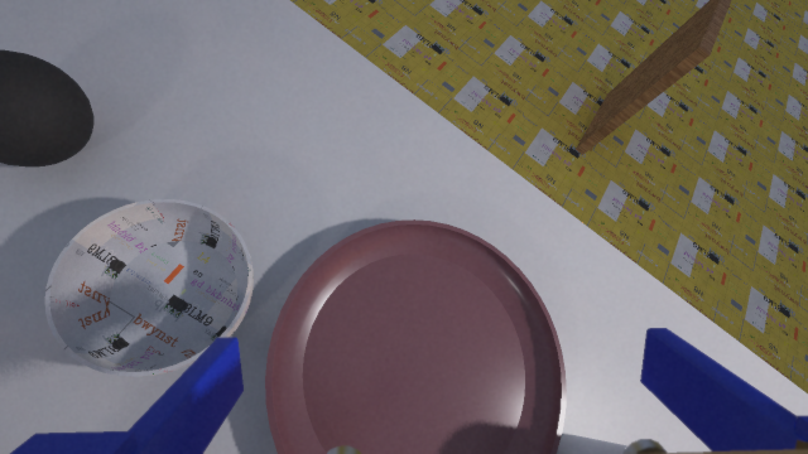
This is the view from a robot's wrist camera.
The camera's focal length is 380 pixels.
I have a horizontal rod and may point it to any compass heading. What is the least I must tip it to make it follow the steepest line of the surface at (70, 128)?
79 degrees
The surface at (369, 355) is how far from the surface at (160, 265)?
12.5 cm
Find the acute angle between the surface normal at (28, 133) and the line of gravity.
63 degrees
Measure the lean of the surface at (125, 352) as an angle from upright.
31 degrees
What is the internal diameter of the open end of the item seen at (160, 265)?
7.9 cm
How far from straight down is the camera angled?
26 degrees
